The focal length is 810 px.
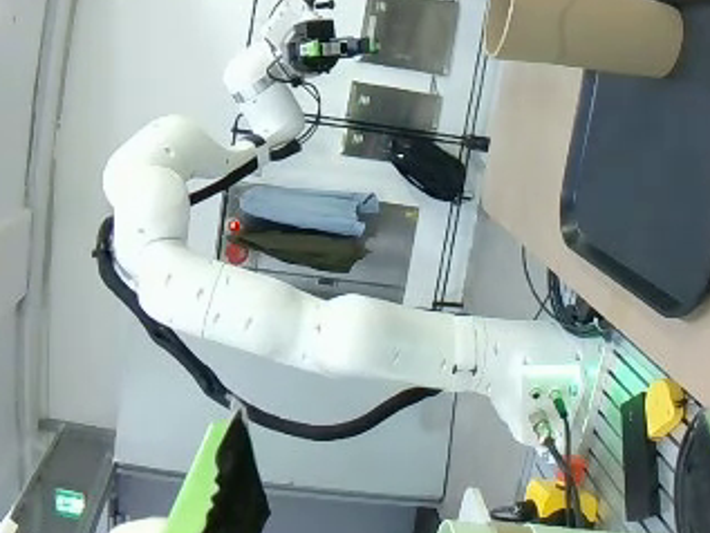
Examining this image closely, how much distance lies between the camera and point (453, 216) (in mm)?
4590

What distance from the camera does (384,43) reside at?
429.7cm

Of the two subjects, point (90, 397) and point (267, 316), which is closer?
point (267, 316)

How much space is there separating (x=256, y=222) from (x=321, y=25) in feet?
9.969

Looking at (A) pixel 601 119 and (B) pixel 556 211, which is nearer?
(A) pixel 601 119

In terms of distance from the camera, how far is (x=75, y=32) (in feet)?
13.927

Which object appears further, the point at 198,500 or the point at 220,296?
the point at 220,296

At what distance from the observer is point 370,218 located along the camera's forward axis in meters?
4.477

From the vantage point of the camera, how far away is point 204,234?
14.756 feet

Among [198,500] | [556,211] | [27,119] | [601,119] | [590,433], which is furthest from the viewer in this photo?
[27,119]

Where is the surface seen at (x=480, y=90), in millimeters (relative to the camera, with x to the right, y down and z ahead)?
(680, -965, 4354)

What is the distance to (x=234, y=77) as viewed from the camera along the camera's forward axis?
4.486ft

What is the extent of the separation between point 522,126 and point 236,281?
1.453ft

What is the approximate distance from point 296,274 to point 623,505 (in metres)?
3.631

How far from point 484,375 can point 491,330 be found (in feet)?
0.205

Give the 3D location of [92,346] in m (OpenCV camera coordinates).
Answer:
(-1.543, 0.476, 4.610)

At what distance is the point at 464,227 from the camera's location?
15.111ft

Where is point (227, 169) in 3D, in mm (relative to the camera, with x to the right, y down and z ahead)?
(-217, -161, 1356)

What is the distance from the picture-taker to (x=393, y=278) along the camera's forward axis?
15.195 feet

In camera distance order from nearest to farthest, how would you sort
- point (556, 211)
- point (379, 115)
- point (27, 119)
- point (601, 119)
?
point (601, 119) < point (556, 211) < point (27, 119) < point (379, 115)

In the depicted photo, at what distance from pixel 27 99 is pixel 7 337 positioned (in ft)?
4.172

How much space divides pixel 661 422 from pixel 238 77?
895 millimetres

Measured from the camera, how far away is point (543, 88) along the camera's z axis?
3.336 ft
